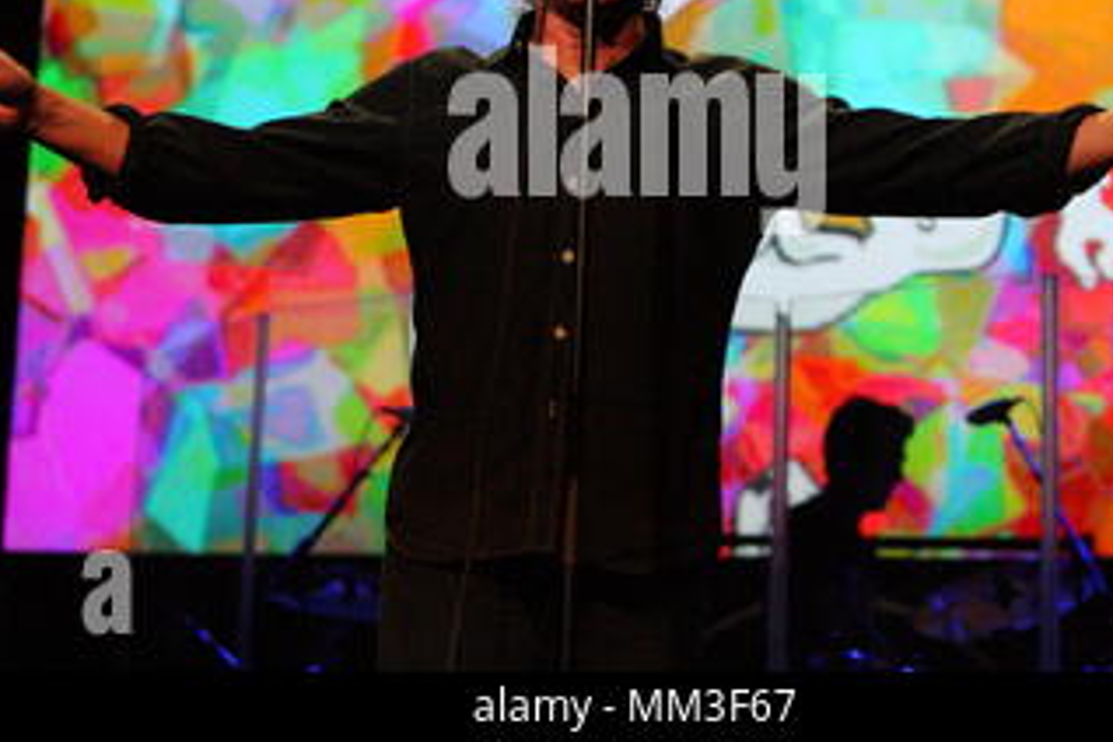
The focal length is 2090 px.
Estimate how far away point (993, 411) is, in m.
4.762
